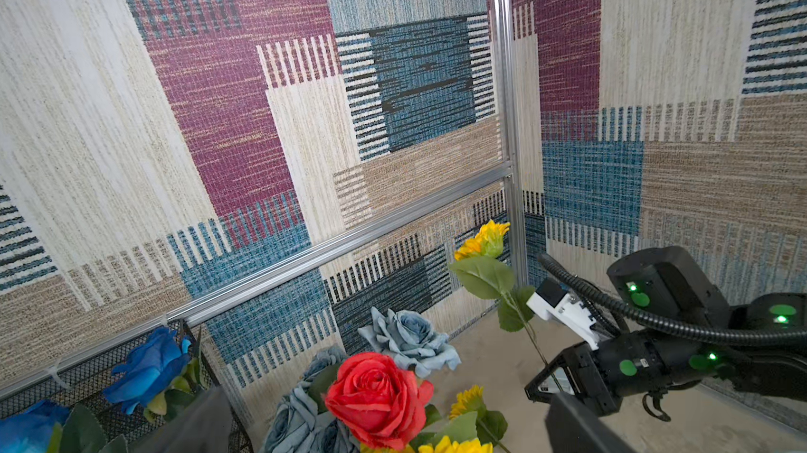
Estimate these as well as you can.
Can you tell whether the red rose near (378, 400) is broader than 4.5 cm? Write 1 for yes and 0 for no. Answer: 1
How far from the camera would you say the red rose near (378, 400) is? Answer: 24.7 cm
